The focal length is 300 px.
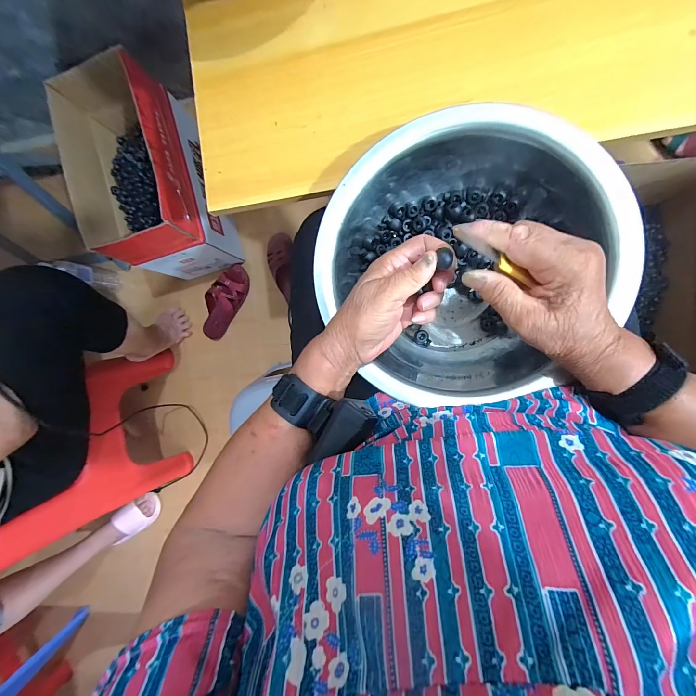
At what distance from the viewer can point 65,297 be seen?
49.7cm

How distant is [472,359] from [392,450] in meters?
0.202

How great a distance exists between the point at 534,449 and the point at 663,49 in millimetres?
431

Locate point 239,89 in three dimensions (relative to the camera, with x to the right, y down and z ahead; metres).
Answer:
(-0.132, -0.314, 0.362)

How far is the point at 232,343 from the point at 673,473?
0.947 metres

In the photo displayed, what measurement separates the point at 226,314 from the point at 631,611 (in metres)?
0.936

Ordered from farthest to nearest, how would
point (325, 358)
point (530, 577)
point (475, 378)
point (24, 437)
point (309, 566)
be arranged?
point (24, 437) > point (475, 378) > point (325, 358) > point (309, 566) > point (530, 577)

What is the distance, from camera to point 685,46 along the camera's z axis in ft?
0.963

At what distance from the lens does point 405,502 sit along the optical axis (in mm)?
176

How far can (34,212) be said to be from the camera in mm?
985

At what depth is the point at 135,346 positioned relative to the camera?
0.801 m

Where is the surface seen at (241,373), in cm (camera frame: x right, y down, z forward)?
(-34.1, 8.2, 95.4)

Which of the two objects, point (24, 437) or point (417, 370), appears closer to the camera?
point (417, 370)

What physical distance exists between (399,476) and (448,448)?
38mm

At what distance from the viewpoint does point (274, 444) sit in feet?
0.845

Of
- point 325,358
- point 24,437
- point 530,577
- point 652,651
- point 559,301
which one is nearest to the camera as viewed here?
point 652,651

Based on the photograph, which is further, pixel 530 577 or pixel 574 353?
pixel 574 353

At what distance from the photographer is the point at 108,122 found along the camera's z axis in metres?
0.767

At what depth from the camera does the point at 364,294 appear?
0.248 m

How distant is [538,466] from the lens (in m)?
0.181

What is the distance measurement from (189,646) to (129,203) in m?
0.888

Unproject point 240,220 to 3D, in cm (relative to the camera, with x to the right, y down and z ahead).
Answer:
(-30.7, -36.5, 85.5)

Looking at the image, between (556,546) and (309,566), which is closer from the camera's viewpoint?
(556,546)
